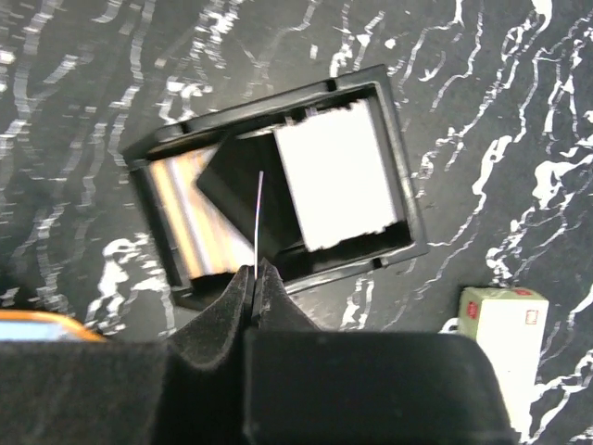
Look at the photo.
Between the point at [237, 93] and the black tray located at [408, 195], which is at greater depth? Reply in plain English.
The point at [237, 93] is the farther one.
is the point at [561, 289] closer than 60 cm to the camera
Yes or no?
Yes.
Next: the point at [323, 305] or the point at [297, 102], which is closer to the camera? Reply in plain English.
The point at [297, 102] is nearer.
Need depth of the point at [120, 33] from the camera. Reply in plain English.
Somewhere near 29.1 cm.
Checking: how far is the point at [7, 31] from my camera right now? Reply in plain English.
Approximately 28.3 cm.
Distance between the black tray located at [408, 195] and the point at [120, 33] please
Reply in plain English.
The distance is about 23.7 cm.
If I'm looking through this camera, how far away is the point at [475, 20]? Reply in plain English.
It's 31.6 cm away.
